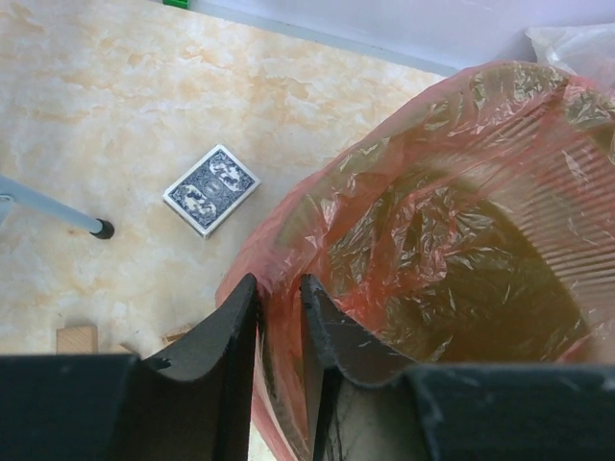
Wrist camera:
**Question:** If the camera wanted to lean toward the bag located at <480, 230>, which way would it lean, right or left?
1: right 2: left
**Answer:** 1

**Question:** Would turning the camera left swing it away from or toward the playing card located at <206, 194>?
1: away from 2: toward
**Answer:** 2

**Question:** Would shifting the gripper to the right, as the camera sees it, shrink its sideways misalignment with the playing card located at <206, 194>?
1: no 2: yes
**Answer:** 1

